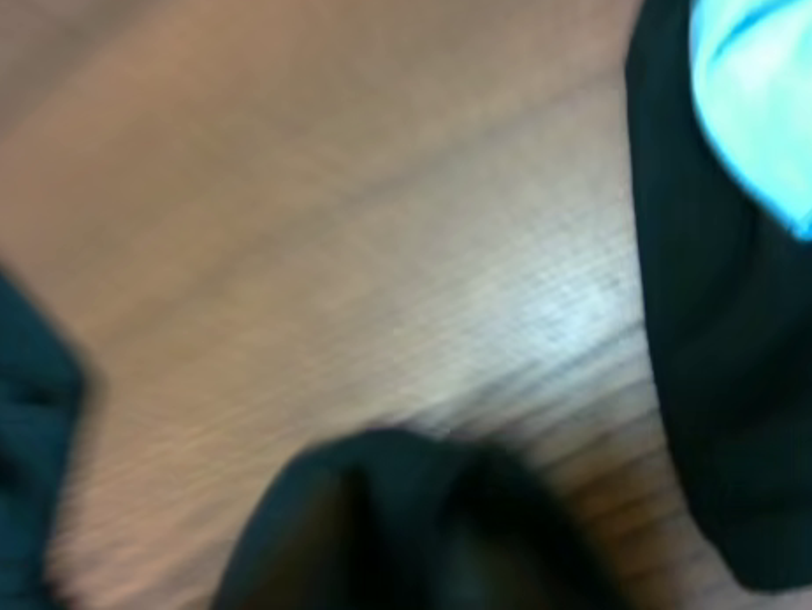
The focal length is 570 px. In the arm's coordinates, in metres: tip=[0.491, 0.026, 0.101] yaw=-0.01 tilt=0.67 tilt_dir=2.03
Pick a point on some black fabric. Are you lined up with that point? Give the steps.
Black fabric: pixel (802, 329)
Going straight down, the gripper lands at: (492, 442)
Error right in the image ≈ 0.089 m
Error up in the image ≈ 0.035 m
Image right, in the arm's axes = (cos(yaw), sin(yaw)) = (cos(-0.01), sin(-0.01)) = (1.000, -0.010)
Image up, in the arm's axes = (-sin(yaw), cos(yaw)) = (0.010, 1.000)
Move = error right * image right + error up * image up = 0.089 * (1.000, -0.010) + 0.035 * (0.010, 1.000) = (0.089, 0.034) m
Goal = tip + move = (0.491, 0.026) + (0.089, 0.034) = (0.580, 0.060) m
Distance to move = sqrt(0.089^2 + 0.034^2) = 0.095 m
Lined up (within 0.02 m)? 0.095 >= 0.02, so no
